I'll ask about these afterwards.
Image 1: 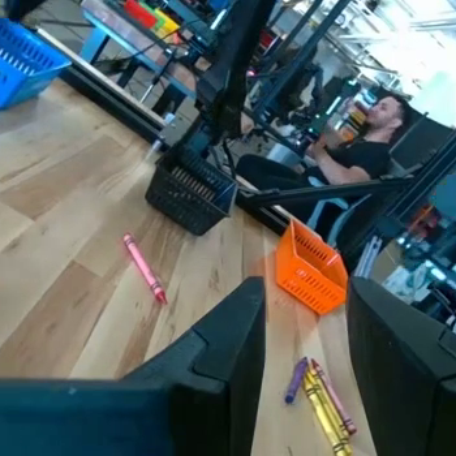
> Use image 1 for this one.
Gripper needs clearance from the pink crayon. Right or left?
right
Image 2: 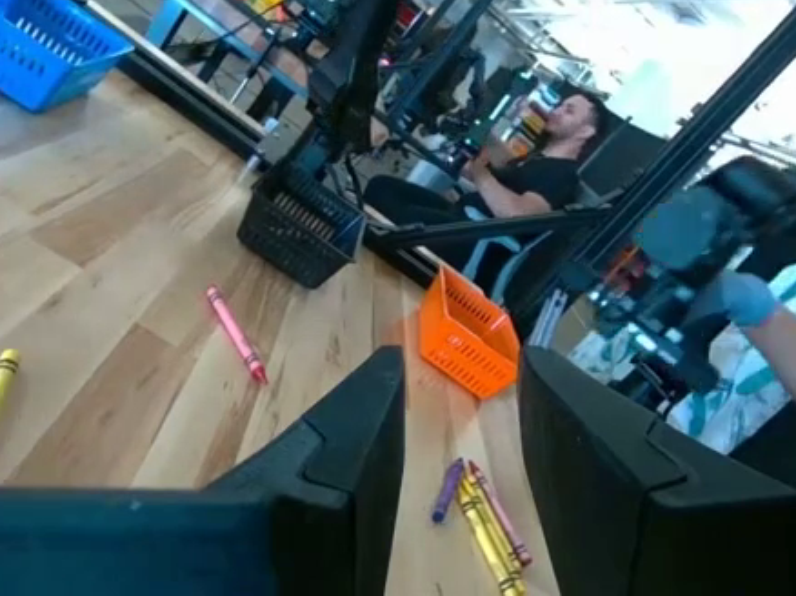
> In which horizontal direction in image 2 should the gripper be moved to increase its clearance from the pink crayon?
right
